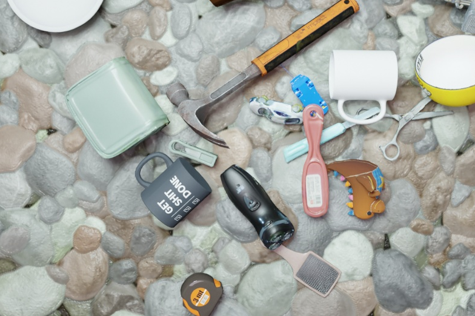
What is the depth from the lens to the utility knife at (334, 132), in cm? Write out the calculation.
Edge pixels: (284, 157), (377, 107)
Actual size across the view: about 16.3 cm
Apparent size = sqrt((377 - 284)^2 + (157 - 107)^2) = 106 px
Focal length: about 560 px
Distance = focal length * actual size / apparent size = 560 * 16.3 / 106 = 86.1 cm
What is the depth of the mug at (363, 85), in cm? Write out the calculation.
Edge pixels: (363, 50), (363, 124)
Actual size across the view: about 11.2 cm
Apparent size = 124 - 50 = 74 px
Distance = focal length * actual size / apparent size = 560 * 11.2 / 74 = 84.8 cm
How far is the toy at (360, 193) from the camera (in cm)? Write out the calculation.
Edge pixels: (359, 159), (359, 219)
Actual size across the view: about 9.1 cm
Apparent size = 219 - 159 = 60 px
Distance = focal length * actual size / apparent size = 560 * 9.1 / 60 = 84.9 cm
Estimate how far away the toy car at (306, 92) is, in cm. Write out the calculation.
Edge pixels: (297, 75), (324, 114)
Actual size across the view: about 7.3 cm
Apparent size = sqrt((324 - 297)^2 + (114 - 75)^2) = 47 px
Distance = focal length * actual size / apparent size = 560 * 7.3 / 47 = 87.0 cm
